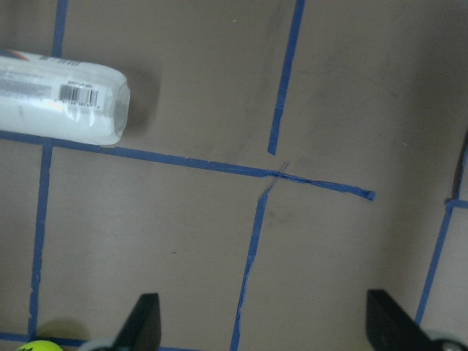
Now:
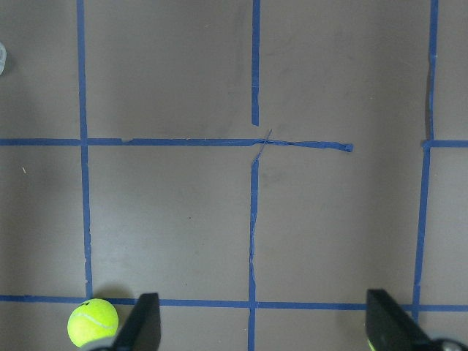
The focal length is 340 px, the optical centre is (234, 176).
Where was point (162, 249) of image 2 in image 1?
[134, 286]
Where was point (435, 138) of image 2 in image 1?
[460, 198]
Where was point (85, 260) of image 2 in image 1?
[32, 290]
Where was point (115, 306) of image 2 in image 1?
[65, 348]
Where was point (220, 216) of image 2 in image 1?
[211, 255]
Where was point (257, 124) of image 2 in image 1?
[273, 153]
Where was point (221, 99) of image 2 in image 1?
[235, 116]
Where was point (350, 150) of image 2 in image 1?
[371, 198]
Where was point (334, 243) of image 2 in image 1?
[334, 298]
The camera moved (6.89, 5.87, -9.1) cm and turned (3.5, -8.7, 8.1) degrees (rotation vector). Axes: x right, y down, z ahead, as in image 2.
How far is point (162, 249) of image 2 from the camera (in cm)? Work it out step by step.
Same point in image 1: (134, 286)
Lens distortion: small
With the camera's turn undone = (134, 286) rotated by (-3.5, 8.7, -8.1) degrees = (204, 315)
Shift in y = 315 − 249 = 66 px
Pixels from centre = 315 − 176 = 139 px
Depth = (focal length × move down − pixels from centre × move ahead) ÷ shift = (340 × 5.87 − 139 × (-9.1)) ÷ 66 = (1995.8 − (-1264.9)) ÷ 66 = 3260.7 ÷ 66 = 49.4 cm
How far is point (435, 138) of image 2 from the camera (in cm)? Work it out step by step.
Same point in image 1: (460, 198)
Lens distortion: small
With the camera's turn undone = (460, 198) rotated by (-3.5, 8.7, -8.1) degrees = (547, 183)
Shift in x = 547 − 435 = 112 px
Pixels from centre = 547 − 234 = 313 px
Depth = (focal length × move right − pixels from centre × move ahead) ÷ shift = (340 × 6.89 − 313 × (-9.1)) ÷ 112 = (2342.6 − (-2848.3)) ÷ 112 = 5190.9 ÷ 112 = 46.3 cm
